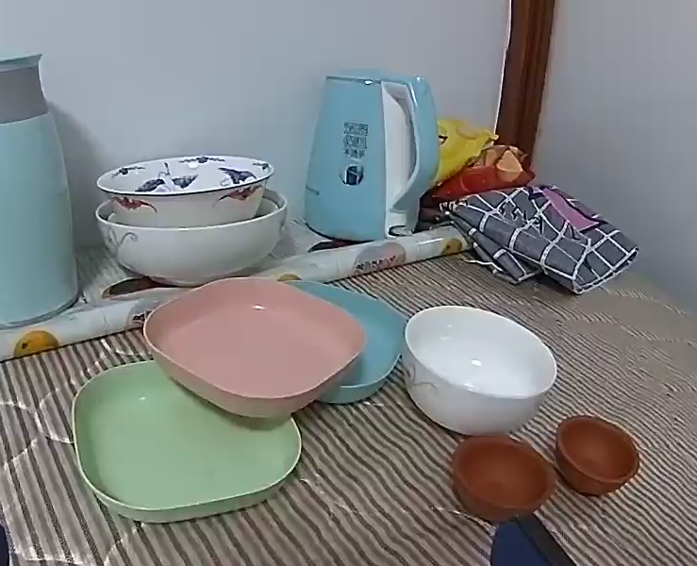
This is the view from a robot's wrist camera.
Q1. Compute the depth of the spot at (x=563, y=404) in camera coordinates.
A1. 479 millimeters from the camera.

Q2. Could you check if the spot at (x=639, y=266) is closer to the camera than 1500 millimeters?
A2. Yes.

Q3. Depth to the spot at (x=673, y=152), please.
A3. Depth: 807 millimeters.

Q4. Find the depth of the spot at (x=195, y=53).
A4. 611 millimeters or so.

